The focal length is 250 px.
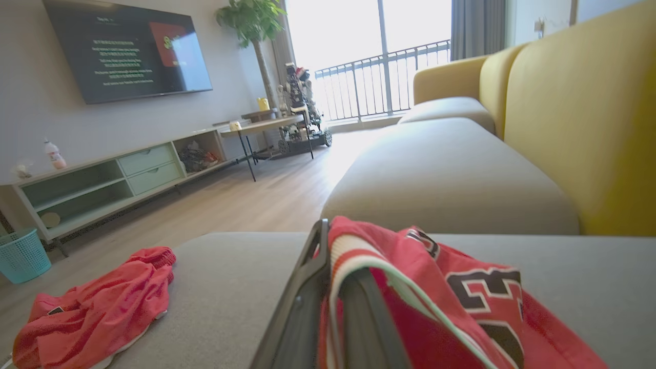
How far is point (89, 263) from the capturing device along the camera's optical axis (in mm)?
1394

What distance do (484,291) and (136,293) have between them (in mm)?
405

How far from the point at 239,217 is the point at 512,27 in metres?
3.11

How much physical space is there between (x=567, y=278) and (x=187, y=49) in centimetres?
326.8

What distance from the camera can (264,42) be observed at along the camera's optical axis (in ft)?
11.96

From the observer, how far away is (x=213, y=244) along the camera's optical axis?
51.0 centimetres

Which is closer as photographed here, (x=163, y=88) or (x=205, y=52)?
(x=163, y=88)

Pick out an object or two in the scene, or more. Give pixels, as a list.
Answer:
- jersey (435, 287)
- blue bin (23, 253)

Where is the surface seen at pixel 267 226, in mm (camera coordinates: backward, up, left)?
(-1407, -116, 337)

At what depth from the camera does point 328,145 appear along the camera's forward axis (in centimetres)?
321.4

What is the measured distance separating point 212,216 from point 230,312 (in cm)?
156.6

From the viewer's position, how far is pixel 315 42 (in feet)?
12.68

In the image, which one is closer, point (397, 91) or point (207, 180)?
point (207, 180)

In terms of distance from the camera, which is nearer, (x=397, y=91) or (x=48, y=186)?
(x=48, y=186)

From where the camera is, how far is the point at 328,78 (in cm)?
399.0

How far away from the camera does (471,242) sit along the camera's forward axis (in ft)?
1.19

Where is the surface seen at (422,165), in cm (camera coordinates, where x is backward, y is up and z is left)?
(-74.7, 11.7, -27.8)

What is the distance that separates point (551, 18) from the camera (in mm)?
1463
